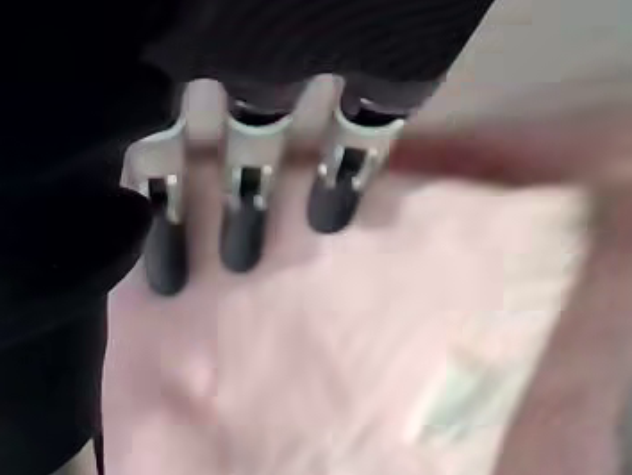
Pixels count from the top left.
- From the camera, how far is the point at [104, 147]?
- approximately 2.3in
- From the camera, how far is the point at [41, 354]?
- approximately 2.2in
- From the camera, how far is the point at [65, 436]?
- approximately 2.4in
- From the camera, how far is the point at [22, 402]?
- approximately 2.1in
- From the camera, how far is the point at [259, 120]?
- approximately 5.5in
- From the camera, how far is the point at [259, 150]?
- approximately 5.9in
